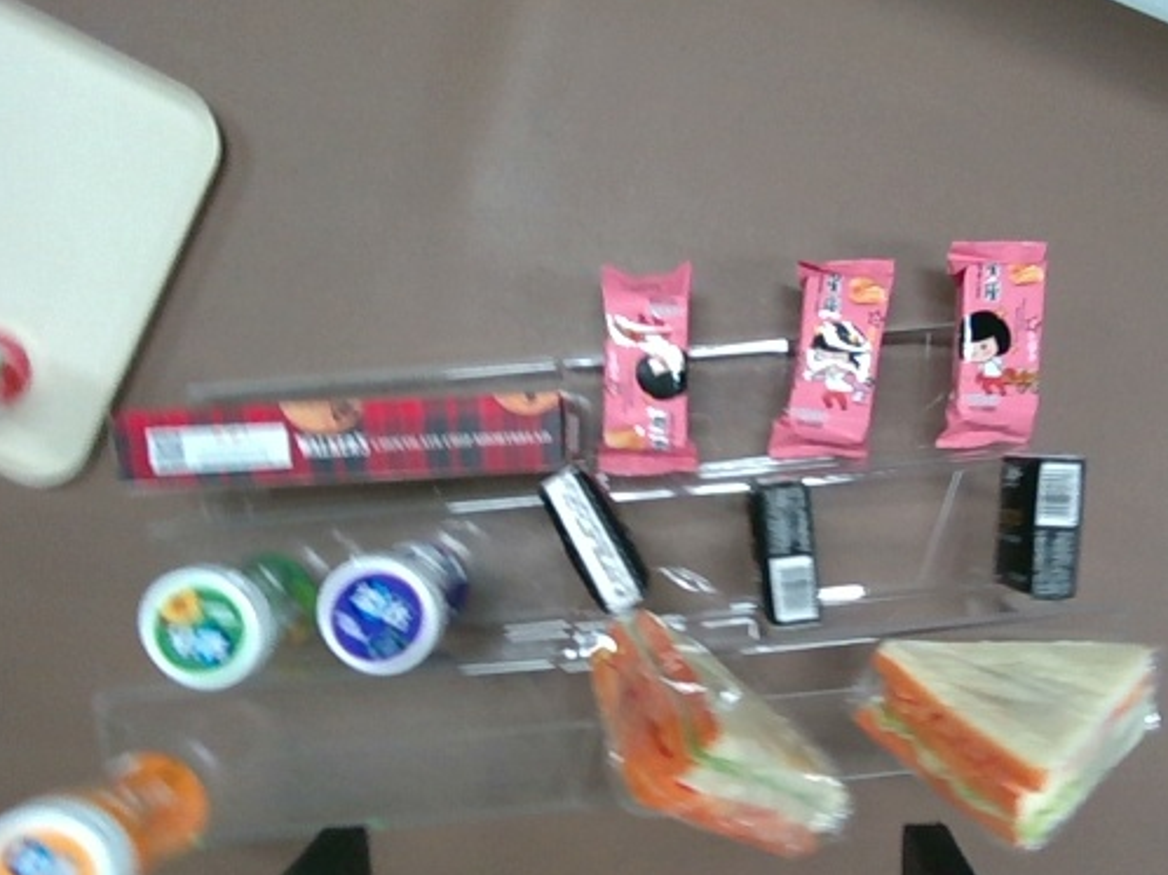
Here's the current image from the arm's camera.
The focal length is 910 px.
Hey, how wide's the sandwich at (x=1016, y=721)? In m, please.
0.127
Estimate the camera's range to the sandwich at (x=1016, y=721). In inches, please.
14.7
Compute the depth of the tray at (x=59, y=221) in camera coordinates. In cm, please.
56.6
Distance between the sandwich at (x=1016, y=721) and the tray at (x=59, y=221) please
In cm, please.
63.3
